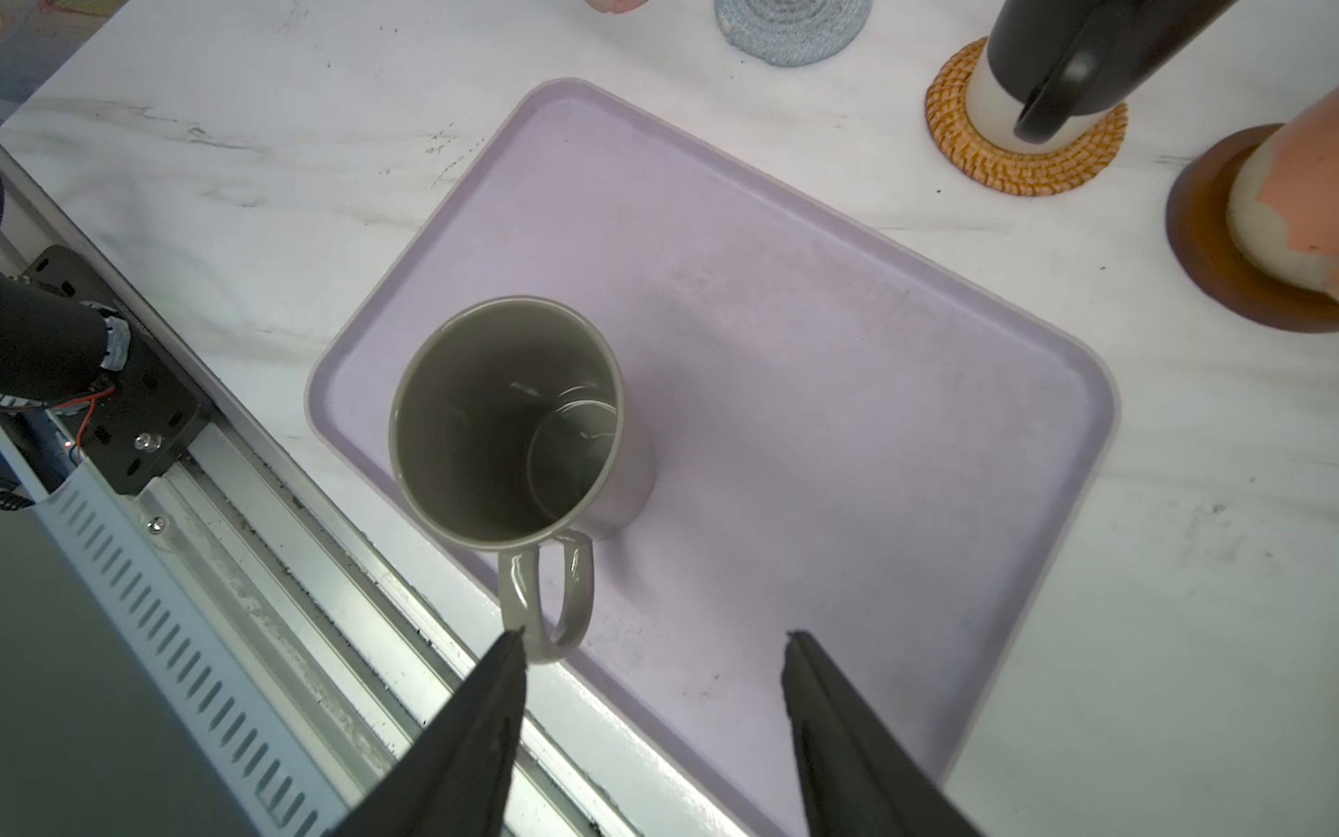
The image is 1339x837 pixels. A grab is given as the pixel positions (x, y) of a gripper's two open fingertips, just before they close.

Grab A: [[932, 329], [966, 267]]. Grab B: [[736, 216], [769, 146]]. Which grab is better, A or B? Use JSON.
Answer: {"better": "B", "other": "misses"}

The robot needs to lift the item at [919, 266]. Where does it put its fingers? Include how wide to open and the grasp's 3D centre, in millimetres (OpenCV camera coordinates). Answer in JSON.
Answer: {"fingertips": [[731, 197], [759, 156]], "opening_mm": 32, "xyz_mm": [57, -131, 294]}

